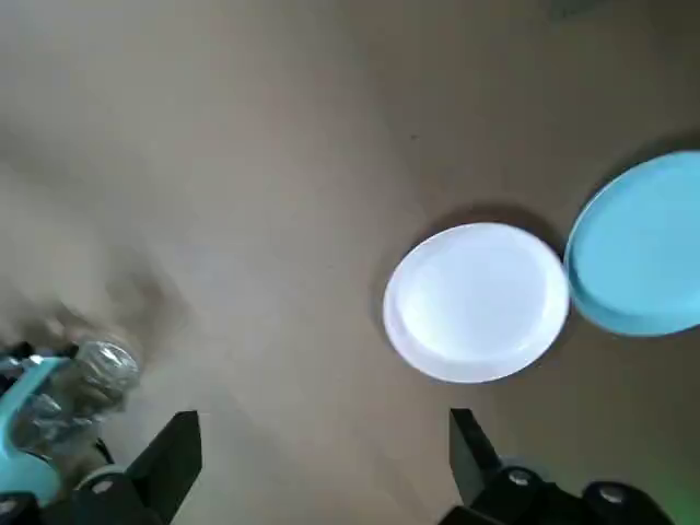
the light-blue lid at (x=632, y=248) sideways distance from gripper - right: 281 mm
gripper advance needed to reach the light-blue lid at (x=632, y=248) - 261 mm
